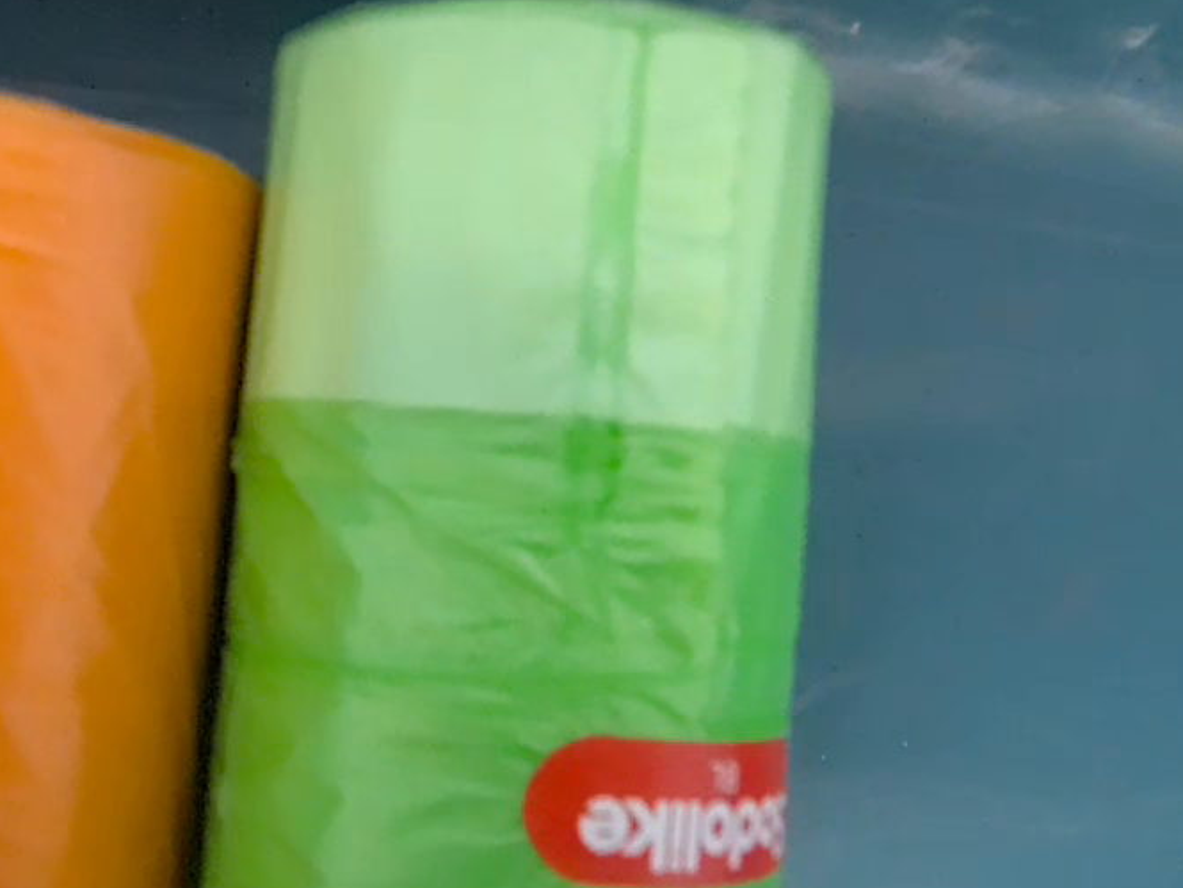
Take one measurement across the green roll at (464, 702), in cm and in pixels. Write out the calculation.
Physical span ≈ 3.8 cm
Edge pixels: (225, 685), (784, 726)
Apparent span = sqrt((784 - 225)^2 + (726 - 685)^2) = 561 px
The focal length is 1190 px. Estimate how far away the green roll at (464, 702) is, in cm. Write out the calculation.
Distance from the camera = focal length * physical span / apparent span = 1190 * 3.8 / 561 = 8.1 cm
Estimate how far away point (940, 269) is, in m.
0.13
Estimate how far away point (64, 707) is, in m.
0.08
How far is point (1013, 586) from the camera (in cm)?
13.3
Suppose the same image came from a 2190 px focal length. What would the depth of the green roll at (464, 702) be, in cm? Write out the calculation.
Distance from the camera = focal length * physical span / apparent span = 2190 * 3.8 / 561 = 14.8 cm
